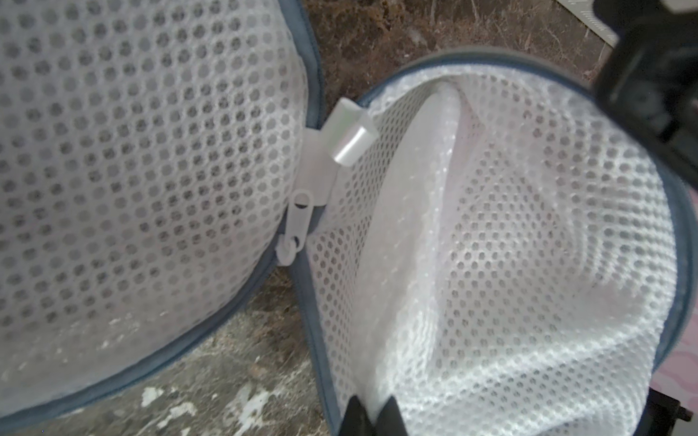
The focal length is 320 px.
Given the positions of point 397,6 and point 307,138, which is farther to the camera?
point 397,6

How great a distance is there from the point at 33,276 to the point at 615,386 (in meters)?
0.193

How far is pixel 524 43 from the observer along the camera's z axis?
238mm

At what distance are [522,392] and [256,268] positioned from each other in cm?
10.8

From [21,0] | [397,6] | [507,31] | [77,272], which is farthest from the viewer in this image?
[507,31]

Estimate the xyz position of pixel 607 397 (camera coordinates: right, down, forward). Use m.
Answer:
(0.093, 0.060, 0.105)

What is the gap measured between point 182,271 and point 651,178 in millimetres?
155

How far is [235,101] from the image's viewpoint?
112 millimetres

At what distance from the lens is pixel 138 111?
0.102m

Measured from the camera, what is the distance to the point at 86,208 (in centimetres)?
10.3

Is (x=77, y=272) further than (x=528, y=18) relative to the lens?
No

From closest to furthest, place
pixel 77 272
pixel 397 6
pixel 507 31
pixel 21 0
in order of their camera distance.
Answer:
1. pixel 21 0
2. pixel 77 272
3. pixel 397 6
4. pixel 507 31

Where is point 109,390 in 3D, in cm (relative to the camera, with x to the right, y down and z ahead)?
(-8.3, 5.6, 11.5)

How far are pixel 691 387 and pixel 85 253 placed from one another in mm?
828

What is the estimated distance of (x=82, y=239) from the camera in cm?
10.4

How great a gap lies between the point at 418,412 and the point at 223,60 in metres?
0.122

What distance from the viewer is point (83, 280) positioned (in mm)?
108

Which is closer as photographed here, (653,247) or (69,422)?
(653,247)

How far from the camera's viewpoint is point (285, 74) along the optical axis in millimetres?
115

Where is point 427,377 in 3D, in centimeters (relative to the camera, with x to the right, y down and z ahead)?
(2.6, 4.8, 9.9)

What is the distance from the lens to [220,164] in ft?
0.380

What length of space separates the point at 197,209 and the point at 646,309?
15.7 cm

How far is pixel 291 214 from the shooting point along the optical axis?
124 millimetres
